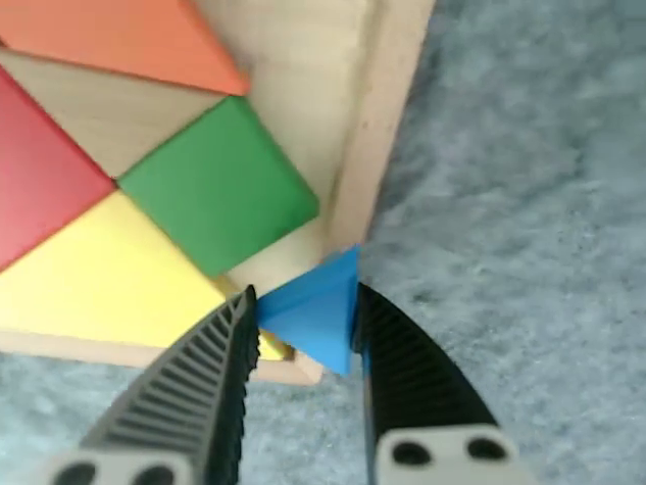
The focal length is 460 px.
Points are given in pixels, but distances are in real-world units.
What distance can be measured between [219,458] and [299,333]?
4.2cm

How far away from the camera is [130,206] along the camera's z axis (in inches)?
4.34

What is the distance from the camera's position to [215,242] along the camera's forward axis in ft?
0.387

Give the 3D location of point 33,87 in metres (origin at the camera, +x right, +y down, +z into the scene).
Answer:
(-0.060, -0.032, 0.094)

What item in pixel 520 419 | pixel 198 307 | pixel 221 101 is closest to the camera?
pixel 221 101

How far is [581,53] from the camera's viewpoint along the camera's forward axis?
105 mm

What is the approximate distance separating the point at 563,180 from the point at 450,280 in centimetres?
4.0

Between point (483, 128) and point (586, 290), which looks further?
point (586, 290)

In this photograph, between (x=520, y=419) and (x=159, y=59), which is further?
(x=520, y=419)

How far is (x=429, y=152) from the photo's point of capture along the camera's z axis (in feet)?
0.369

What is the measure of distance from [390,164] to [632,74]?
5.8 centimetres

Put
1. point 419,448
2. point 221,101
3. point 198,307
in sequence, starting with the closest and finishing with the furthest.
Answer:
point 419,448
point 221,101
point 198,307

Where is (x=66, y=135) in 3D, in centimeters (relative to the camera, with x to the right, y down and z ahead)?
(-5.6, -2.4, 10.1)

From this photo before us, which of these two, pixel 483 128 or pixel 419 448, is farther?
pixel 483 128

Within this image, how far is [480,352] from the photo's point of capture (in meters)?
0.157

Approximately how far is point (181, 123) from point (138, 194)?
0.067ft

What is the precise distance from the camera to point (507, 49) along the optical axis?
10.2 centimetres

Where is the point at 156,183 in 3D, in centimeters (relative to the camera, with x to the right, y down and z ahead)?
(-3.8, -1.4, 10.7)

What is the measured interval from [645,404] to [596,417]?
18mm

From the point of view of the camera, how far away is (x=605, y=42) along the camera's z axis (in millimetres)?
104

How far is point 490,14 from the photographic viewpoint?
3.84 inches

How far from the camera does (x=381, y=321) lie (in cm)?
11.1

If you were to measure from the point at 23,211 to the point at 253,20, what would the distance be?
0.070 metres
